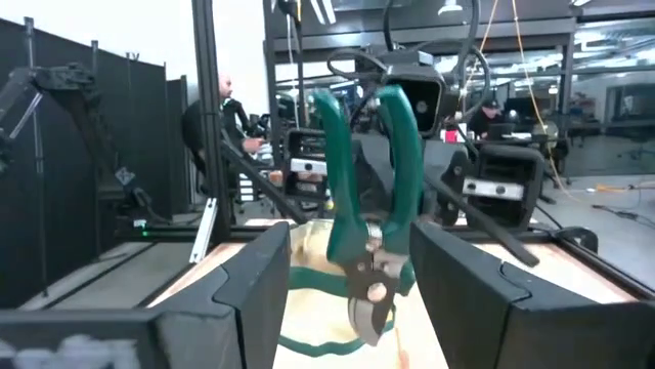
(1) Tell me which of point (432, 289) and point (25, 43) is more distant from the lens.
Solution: point (25, 43)
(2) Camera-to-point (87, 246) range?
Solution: 2.68 m
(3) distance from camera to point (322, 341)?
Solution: 0.26 m
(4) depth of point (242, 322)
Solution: 0.06 m
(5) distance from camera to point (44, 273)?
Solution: 2.29 m
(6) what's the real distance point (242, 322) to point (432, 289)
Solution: 0.05 m
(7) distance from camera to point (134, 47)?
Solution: 3.22 m
